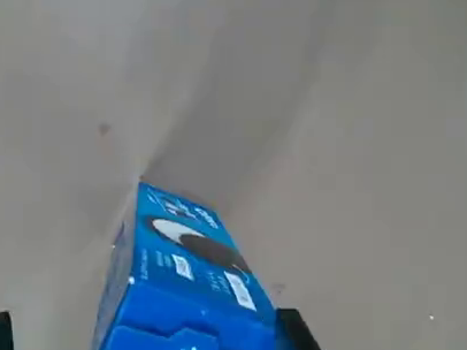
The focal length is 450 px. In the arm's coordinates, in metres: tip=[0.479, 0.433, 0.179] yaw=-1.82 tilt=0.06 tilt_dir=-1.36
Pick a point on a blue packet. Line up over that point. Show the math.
Blue packet: pixel (181, 311)
Spot straight below the gripper: (147, 313)
Error right in the image: about 0.011 m
Error up in the image: about 0.004 m
Image right, in the arm's axes = (cos(yaw), sin(yaw)) = (cos(-1.82), sin(-1.82)) = (-0.247, -0.969)
Image up, in the arm's axes = (-sin(yaw), cos(yaw)) = (0.969, -0.247)
Move = error right * image right + error up * image up = 0.011 * (-0.247, -0.969) + 0.004 * (0.969, -0.247) = (0.001, -0.012) m
Target = tip + move = (0.479, 0.433) + (0.001, -0.012) = (0.480, 0.421) m
Length of the move = sqrt(0.001^2 + (-0.012)^2) = 0.012 m
Lined up already (within 0.02 m)? 0.012 < 0.02, so yes
